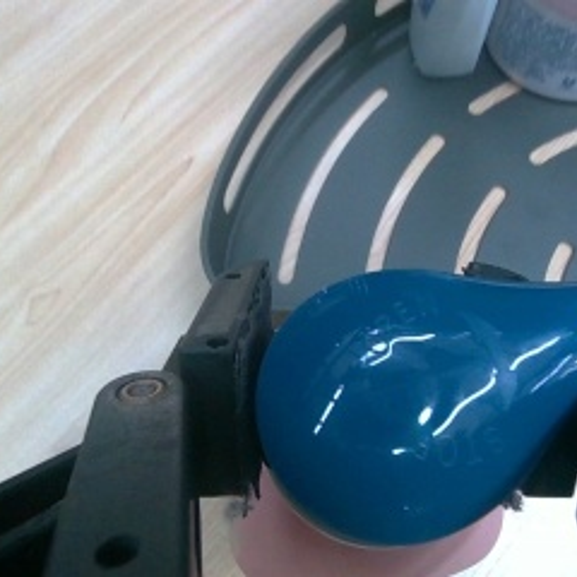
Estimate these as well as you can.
If a scanner moves across this frame left to right, which of the pink bottle at (x=575, y=49) or the glossy teal cap at (x=431, y=369) gets scanned earlier?
(A) the pink bottle
(B) the glossy teal cap
(B) the glossy teal cap
Would a student be correct in claiming the camera is closer to the glossy teal cap at (x=431, y=369) than to the pink bottle at (x=575, y=49)?
(A) yes
(B) no
(A) yes
To set a block down between the glossy teal cap at (x=431, y=369) and the pink bottle at (x=575, y=49) in the image, which side of the pink bottle at (x=575, y=49) should it go on, right or left?
(A) right
(B) left
(B) left
With y measured upward from the image's bottom edge, is the y of the glossy teal cap at (x=431, y=369) less than the y of the pink bottle at (x=575, y=49)?
(A) yes
(B) no
(A) yes
